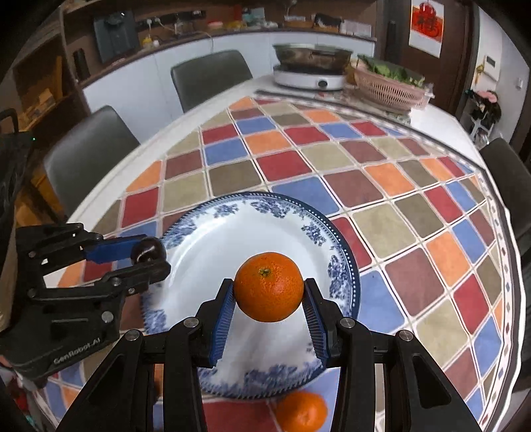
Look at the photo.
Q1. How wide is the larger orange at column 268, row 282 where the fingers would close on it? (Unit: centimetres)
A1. 3.7 centimetres

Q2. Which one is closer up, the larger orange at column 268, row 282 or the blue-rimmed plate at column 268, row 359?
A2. the larger orange

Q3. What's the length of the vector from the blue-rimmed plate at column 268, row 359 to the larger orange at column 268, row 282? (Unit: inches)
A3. 3.7 inches

